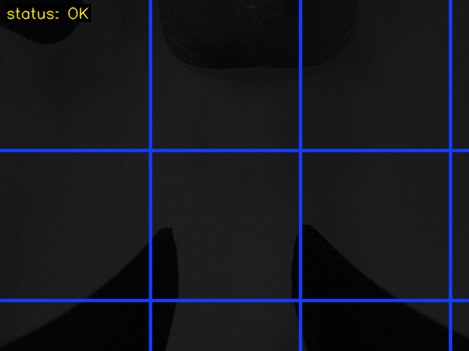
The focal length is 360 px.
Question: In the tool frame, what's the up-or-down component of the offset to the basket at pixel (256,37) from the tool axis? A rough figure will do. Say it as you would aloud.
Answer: four centimetres up

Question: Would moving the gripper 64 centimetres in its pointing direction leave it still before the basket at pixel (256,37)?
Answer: no

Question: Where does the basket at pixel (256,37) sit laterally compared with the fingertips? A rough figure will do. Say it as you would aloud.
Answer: three centimetres to the right

